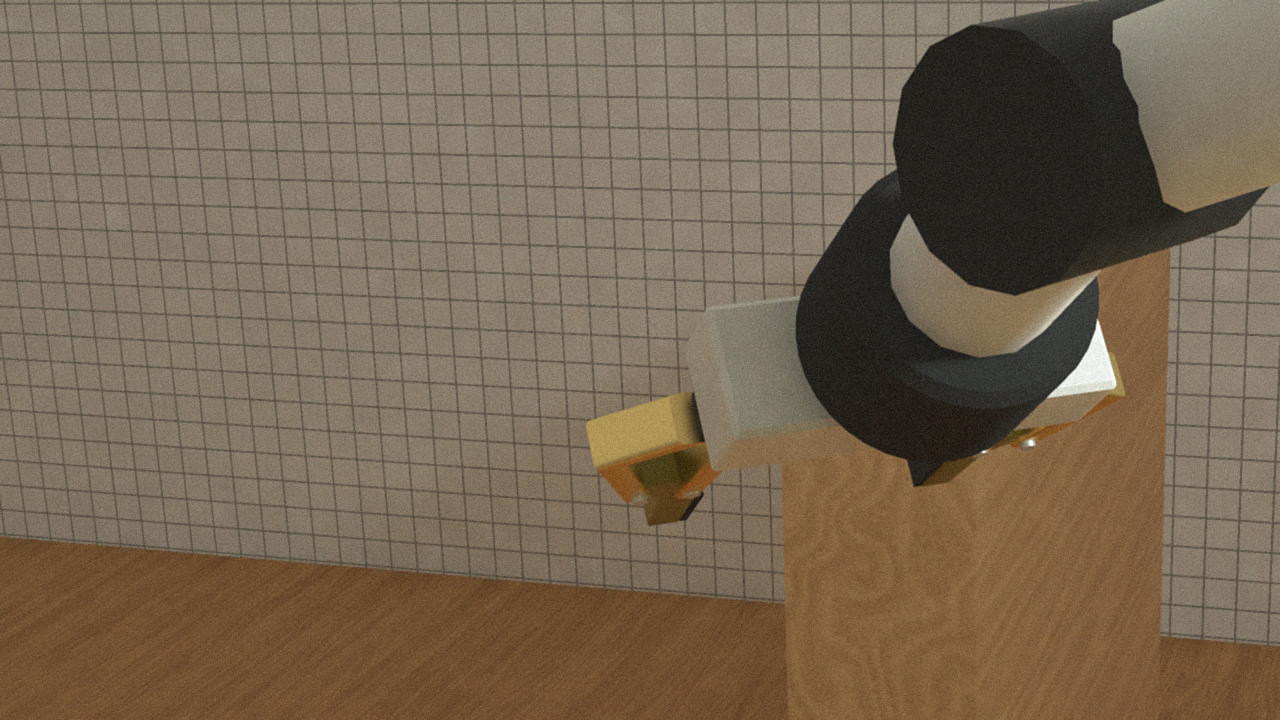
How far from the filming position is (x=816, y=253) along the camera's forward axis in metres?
2.492

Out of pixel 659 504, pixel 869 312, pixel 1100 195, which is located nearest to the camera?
pixel 1100 195

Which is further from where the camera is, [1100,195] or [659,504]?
[659,504]

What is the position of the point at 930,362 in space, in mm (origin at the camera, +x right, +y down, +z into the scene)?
(66, 1, 496)

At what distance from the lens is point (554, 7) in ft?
8.213

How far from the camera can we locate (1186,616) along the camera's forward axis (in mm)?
2481

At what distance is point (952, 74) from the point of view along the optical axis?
428 mm

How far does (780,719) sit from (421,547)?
0.625 meters

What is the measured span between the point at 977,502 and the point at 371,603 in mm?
1498

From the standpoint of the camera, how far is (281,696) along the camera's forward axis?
96.41 inches

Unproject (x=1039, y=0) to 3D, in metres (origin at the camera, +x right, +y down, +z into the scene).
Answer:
(0.427, -0.384, 2.331)

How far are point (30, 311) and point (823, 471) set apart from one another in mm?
1770

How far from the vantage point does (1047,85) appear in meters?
0.411

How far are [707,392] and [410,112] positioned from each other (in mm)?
2093

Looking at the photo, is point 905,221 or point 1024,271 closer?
point 1024,271

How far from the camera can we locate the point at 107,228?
2776 millimetres

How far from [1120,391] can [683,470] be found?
123mm

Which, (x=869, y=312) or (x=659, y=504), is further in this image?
(x=659, y=504)

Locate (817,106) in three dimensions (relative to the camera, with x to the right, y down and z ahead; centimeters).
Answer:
(19.9, -28.4, 244.1)

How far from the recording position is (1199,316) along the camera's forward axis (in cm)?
237.7

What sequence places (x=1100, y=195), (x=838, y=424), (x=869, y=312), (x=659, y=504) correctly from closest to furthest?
(x=1100, y=195) → (x=869, y=312) → (x=838, y=424) → (x=659, y=504)

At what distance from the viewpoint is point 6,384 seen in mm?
2896

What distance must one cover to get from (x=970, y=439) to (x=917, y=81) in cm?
11.4
